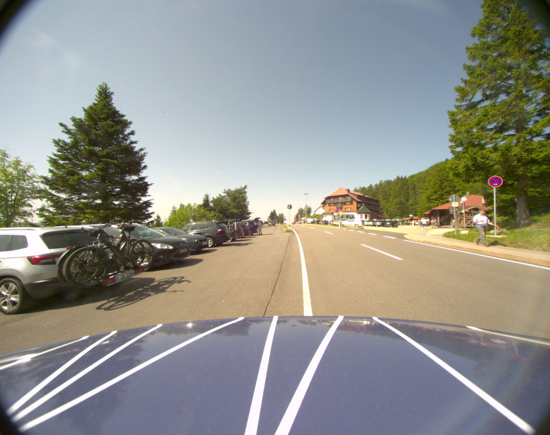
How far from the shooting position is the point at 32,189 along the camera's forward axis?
7384 millimetres

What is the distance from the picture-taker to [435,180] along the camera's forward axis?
6873 centimetres

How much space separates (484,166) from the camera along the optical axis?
500 inches

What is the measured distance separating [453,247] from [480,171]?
30.9 ft

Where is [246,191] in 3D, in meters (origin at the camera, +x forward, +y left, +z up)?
(42.85, 6.66, 6.28)

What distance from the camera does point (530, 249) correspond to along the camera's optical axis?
8.25 m

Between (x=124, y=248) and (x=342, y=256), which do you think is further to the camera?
(x=342, y=256)

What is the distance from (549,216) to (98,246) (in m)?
23.5

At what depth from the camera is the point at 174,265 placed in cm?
642

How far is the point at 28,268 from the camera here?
3469 millimetres

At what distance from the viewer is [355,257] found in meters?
8.08

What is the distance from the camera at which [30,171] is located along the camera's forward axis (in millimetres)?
7107

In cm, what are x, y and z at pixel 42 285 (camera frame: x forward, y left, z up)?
(350, 422, -120)

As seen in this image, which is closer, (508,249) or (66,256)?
(66,256)

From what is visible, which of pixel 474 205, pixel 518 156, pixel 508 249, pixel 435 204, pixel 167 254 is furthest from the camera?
pixel 435 204

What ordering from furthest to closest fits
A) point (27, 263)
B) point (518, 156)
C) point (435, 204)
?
point (435, 204) > point (518, 156) > point (27, 263)

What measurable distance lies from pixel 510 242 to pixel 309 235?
12931 mm

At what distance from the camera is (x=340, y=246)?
11268 millimetres

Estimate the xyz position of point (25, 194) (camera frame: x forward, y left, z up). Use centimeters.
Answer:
(727, 941, 95)

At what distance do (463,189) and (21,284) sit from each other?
3641 inches

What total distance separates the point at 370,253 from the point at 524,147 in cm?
1304

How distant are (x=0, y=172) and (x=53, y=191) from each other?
18.8 feet

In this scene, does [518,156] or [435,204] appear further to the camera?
[435,204]
